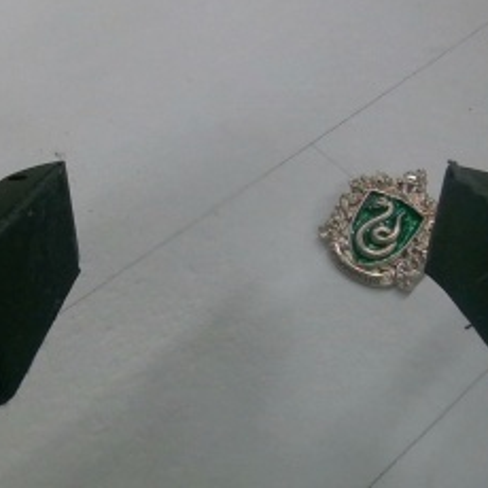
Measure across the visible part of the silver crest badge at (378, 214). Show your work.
Actual span ≈ 3.5 cm
Edges: (369, 283), (384, 175)
Apparent span = √((384 − 369)² + (283 − 175)²) = 109 px
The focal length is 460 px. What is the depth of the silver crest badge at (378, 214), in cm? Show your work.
Depth = focal length × actual span ÷ apparent span = 460 × 3.5 ÷ 109 = 14.8 cm
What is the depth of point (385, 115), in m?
0.180
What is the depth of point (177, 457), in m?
0.123
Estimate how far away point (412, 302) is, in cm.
14.0
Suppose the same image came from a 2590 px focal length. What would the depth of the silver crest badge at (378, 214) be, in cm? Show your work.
Depth = focal length × actual span ÷ apparent span = 2590 × 3.5 ÷ 109 = 83.2 cm
